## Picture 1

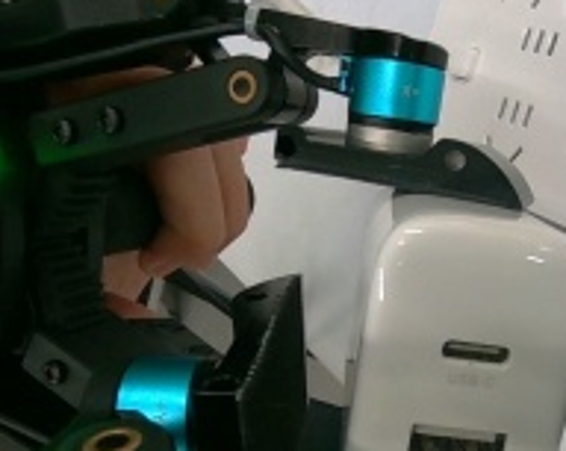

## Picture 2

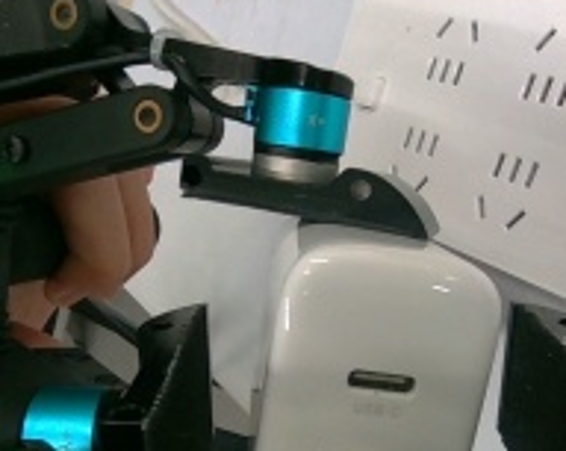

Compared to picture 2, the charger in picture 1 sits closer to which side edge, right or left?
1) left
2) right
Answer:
2)
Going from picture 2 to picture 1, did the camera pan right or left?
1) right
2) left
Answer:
2)
